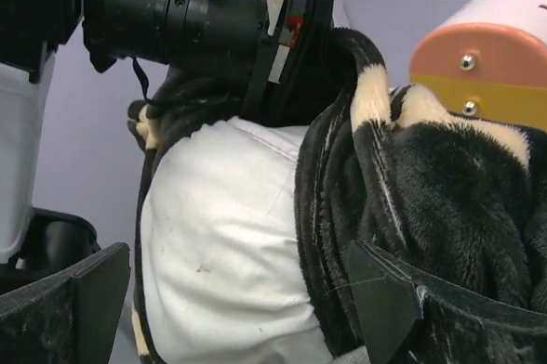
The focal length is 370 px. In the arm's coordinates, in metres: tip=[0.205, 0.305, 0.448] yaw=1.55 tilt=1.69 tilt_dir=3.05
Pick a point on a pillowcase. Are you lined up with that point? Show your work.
Pillowcase: pixel (226, 248)
Spot straight below the gripper: (288, 307)
Error right in the picture ~ -0.024 m
Error up in the picture ~ 0.030 m
Picture right, in the arm's axes = (cos(yaw), sin(yaw)) = (cos(1.55), sin(1.55)) = (0.021, 1.000)
Picture up, in the arm's axes = (-sin(yaw), cos(yaw)) = (-1.000, 0.021)
Move = error right * picture right + error up * picture up = -0.024 * (0.021, 1.000) + 0.030 * (-1.000, 0.021) = (-0.031, -0.023) m
New position = tip + move = (0.205, 0.305) + (-0.031, -0.023) = (0.174, 0.282) m
Length of the move = sqrt((-0.031)**2 + (-0.023)**2) = 0.039 m
Lined up (within 0.02 m)? 0.039 >= 0.02, so no
